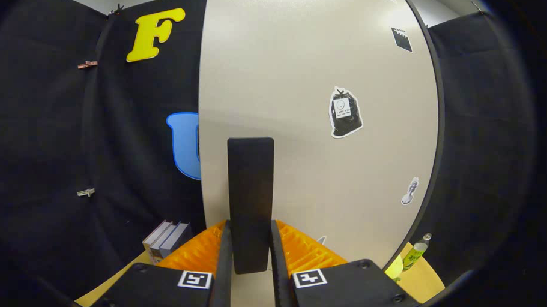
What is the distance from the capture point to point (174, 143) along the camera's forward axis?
2.111 feet

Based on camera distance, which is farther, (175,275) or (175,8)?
(175,8)

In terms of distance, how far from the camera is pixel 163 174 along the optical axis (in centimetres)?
65.8

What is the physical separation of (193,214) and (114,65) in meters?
0.805

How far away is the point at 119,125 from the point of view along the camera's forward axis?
1.938 ft

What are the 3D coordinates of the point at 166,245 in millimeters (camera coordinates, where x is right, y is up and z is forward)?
(-245, -260, 371)

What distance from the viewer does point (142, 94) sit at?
23.49 inches

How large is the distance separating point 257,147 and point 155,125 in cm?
67.4

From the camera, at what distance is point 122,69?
0.559 metres

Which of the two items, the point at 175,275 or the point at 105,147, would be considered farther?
the point at 105,147

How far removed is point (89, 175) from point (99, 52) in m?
0.655

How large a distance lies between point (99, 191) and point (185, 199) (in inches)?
16.64

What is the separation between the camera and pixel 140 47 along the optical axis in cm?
54.9

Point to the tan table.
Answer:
(423,277)

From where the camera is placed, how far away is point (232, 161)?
0.383 feet

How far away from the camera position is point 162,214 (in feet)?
2.237

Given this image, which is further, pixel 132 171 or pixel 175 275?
pixel 132 171

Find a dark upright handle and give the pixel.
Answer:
(250,185)

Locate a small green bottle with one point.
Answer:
[417, 253]

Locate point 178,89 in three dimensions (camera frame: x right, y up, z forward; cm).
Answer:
(-33.8, 26.0, 61.1)
